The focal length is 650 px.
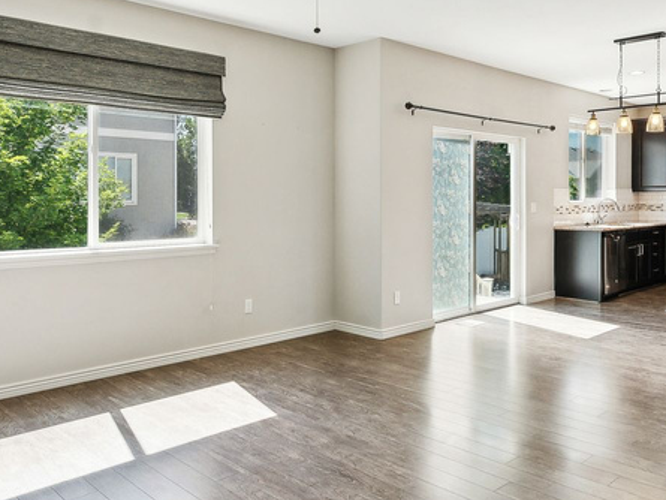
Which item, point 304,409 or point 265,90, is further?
point 265,90

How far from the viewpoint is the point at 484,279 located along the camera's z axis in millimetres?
7083

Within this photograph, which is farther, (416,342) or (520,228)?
(520,228)

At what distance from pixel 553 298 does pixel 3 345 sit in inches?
228

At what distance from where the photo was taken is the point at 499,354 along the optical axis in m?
5.14

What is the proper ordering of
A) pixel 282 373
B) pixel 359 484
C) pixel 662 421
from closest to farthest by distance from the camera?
pixel 359 484 < pixel 662 421 < pixel 282 373

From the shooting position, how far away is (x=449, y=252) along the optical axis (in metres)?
6.55

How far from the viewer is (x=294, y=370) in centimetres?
476

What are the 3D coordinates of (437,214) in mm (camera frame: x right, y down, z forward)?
(1037, -358, 6350)

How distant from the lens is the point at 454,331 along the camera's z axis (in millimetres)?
5954

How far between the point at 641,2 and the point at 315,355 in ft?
11.5

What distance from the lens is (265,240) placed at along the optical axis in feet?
18.1

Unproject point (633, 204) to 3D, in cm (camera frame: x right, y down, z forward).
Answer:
(449, -70, 955)

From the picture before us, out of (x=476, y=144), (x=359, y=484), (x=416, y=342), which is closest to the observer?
(x=359, y=484)

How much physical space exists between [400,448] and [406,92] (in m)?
3.43

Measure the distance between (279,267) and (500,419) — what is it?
2514 millimetres

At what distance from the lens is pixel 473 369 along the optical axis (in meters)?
4.72

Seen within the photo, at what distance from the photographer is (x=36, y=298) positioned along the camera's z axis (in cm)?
428

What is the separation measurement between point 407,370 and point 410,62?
2763mm

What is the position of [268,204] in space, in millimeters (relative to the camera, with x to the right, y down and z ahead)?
(-530, -397, 5498)

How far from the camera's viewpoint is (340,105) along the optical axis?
233 inches

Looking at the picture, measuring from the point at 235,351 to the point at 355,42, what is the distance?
2.84 m
